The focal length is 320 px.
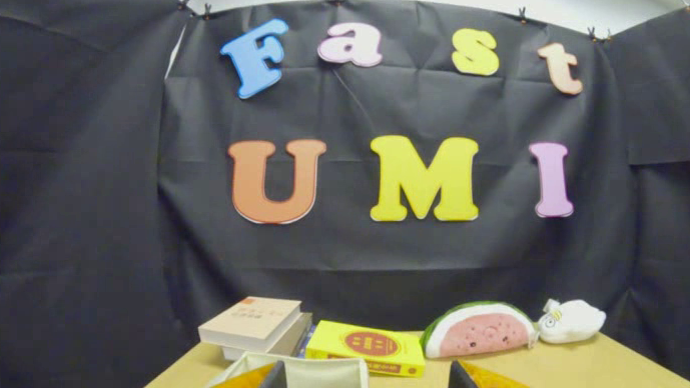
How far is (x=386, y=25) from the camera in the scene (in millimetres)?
1087

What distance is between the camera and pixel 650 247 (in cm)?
79.0

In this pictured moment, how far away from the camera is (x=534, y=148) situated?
100.5cm

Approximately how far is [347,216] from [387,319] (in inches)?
16.29

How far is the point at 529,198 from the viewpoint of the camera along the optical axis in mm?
986

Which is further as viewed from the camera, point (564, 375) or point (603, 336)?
point (603, 336)

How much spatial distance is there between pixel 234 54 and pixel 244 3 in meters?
0.337

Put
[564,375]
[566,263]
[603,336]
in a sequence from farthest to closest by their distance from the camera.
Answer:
[566,263]
[603,336]
[564,375]

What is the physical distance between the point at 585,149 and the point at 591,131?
104 mm

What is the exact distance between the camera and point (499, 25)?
3.489 feet

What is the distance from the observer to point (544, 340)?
2.228 feet

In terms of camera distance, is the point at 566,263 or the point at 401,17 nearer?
the point at 566,263

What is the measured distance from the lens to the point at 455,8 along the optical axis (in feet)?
3.530

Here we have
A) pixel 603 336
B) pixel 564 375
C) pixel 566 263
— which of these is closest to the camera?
pixel 564 375

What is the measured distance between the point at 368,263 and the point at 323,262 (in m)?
0.142

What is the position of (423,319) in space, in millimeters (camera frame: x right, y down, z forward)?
(255, 477, 976)

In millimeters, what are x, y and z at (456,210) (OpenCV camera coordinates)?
(363, 58, 1017)

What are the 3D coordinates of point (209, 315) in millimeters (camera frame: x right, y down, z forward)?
(-490, 472, 990)

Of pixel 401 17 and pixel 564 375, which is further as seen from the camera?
pixel 401 17

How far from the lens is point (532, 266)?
97.0 cm

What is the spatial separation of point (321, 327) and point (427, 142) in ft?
2.415

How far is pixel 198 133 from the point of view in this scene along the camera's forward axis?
104.7 cm

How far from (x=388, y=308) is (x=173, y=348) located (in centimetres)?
79.3
